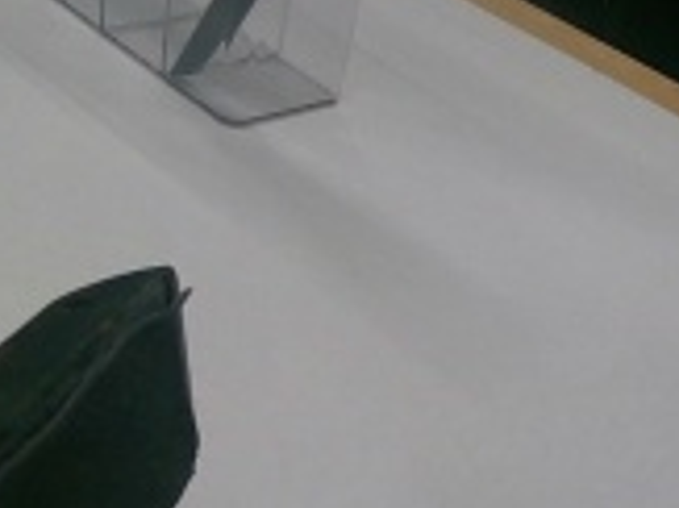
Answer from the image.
Prompt: Camera-to-spot at pixel [335, 22] range? In centimetres, please.
Response: Estimated at 35.5 centimetres.

Prompt: Where along the depth axis is the spot at pixel [356, 418], counting from the camera? In centimetres, please.
Response: Around 24.1 centimetres.

Prompt: Identify whichever of the spot at pixel [651, 426] and the spot at pixel [164, 35] lies farther from the camera.
Response: The spot at pixel [164, 35] is further away.

Prompt: Distance between the spot at pixel [164, 35] and the spot at pixel [651, 426] please
In centimetres, please.
Response: Somewhere around 23.1 centimetres.

